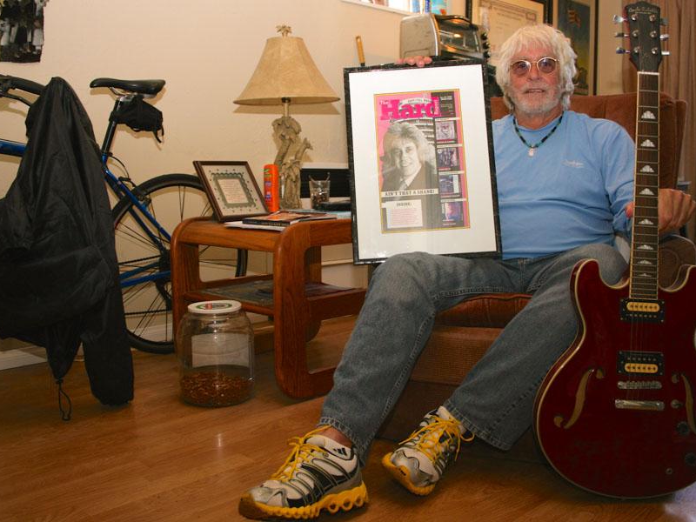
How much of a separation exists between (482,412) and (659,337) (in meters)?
0.37

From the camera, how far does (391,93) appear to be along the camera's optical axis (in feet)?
5.67

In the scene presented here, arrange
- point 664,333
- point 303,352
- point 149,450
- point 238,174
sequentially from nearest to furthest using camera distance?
point 664,333 → point 149,450 → point 303,352 → point 238,174

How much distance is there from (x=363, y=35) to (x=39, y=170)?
1.94 meters

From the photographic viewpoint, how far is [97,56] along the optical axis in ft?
8.11

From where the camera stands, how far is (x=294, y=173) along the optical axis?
2482mm

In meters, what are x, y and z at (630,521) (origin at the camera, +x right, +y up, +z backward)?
(0.52, -0.48, -1.33)

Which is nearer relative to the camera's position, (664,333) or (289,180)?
(664,333)

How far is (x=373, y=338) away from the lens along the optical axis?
143cm

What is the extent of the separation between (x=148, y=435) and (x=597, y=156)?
130cm

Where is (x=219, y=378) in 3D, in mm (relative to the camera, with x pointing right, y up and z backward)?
(-368, -336, -2041)

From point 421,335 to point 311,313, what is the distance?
0.61 metres

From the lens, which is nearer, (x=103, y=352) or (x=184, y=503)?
(x=184, y=503)

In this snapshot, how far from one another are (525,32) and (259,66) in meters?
0.98

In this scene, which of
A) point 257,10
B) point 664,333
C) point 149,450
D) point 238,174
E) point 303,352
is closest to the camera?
point 664,333

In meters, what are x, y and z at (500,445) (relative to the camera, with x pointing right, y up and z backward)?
(0.31, -0.38, -1.45)

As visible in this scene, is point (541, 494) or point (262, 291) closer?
point (541, 494)

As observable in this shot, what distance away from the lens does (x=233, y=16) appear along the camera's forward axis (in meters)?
2.85

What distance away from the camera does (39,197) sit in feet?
5.91

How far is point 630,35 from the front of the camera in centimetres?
152

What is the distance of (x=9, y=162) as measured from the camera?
235 cm

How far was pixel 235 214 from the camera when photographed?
234 centimetres

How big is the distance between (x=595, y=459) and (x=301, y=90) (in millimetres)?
1516
